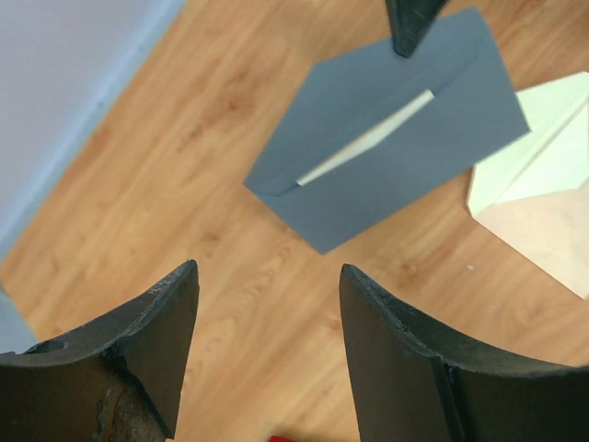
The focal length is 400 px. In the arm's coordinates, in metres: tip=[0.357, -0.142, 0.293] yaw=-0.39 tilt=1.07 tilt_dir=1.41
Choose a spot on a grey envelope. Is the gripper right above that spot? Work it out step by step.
Grey envelope: at (361, 85)
Where the gripper would land: (374, 276)
Offset right in the picture ≈ 0.010 m, ignoring height (the point only appears left of the landing spot because of the viewpoint)
Offset up in the picture ≈ 0.147 m
Picture right, in the arm's axes = (cos(yaw), sin(yaw)) = (cos(-0.39), sin(-0.39)) = (0.925, -0.380)
Picture up, in the arm's axes = (-sin(yaw), cos(yaw)) = (0.380, 0.925)
Move = offset right × picture right + offset up × picture up = 0.010 × (0.925, -0.380) + 0.147 × (0.380, 0.925) = (0.065, 0.132) m
New position = tip + move = (0.357, -0.142) + (0.065, 0.132) = (0.422, -0.010) m
Length of the move = √(0.065² + 0.132²) = 0.147 m
Lined up (within 0.02 m)? 0.147 ≥ 0.02, so no
